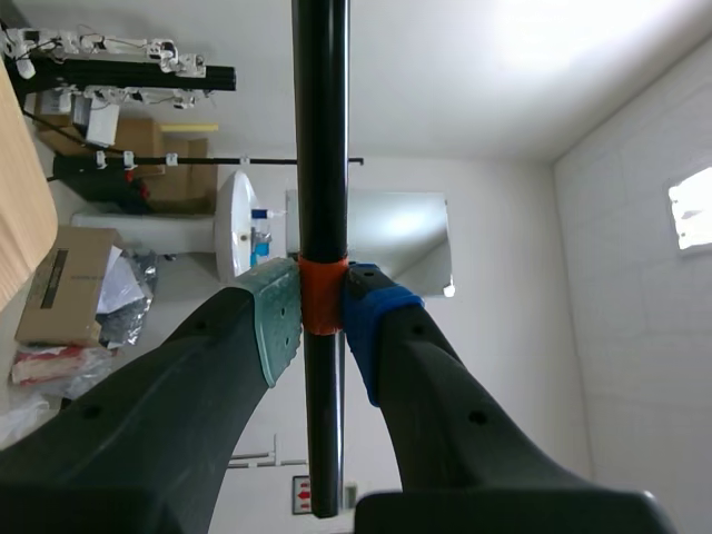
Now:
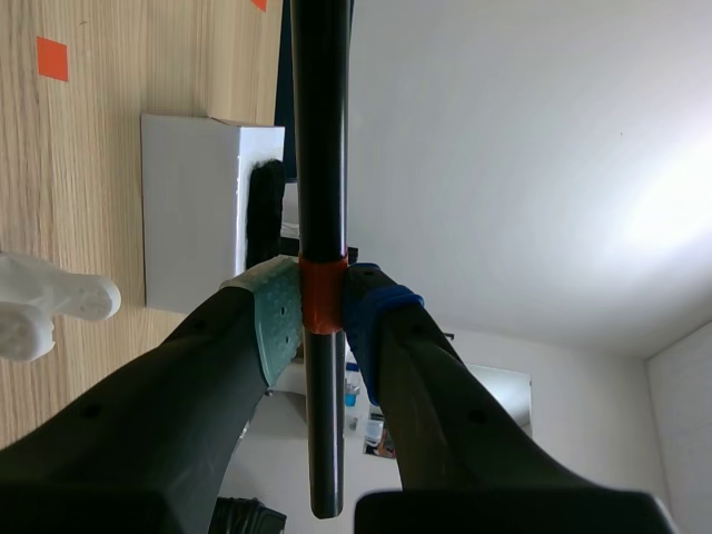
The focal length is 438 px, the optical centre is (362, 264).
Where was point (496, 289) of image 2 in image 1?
[404, 103]
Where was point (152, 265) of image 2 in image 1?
out of view
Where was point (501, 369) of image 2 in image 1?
[416, 193]
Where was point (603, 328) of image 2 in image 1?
[515, 135]
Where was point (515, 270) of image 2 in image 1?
[424, 76]
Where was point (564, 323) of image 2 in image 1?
[476, 134]
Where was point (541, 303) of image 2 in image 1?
[453, 113]
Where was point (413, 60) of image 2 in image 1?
out of view
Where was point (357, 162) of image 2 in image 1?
out of view
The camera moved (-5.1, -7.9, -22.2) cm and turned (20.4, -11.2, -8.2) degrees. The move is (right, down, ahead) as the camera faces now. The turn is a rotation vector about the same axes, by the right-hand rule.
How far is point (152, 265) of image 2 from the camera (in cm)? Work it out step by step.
Same point in image 1: out of view, so can't triangulate
Depth by eye: about 34.8 cm
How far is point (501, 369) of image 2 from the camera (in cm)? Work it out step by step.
Same point in image 1: (416, 193)
Lens distortion: small
With the camera's turn undone = (416, 193) rotated by (-20.4, 11.2, 8.2) degrees = (507, 367)
Disparity in x = 507 - 501 = 6 px, too small to triangulate
Depth by eye: about 258.5 cm
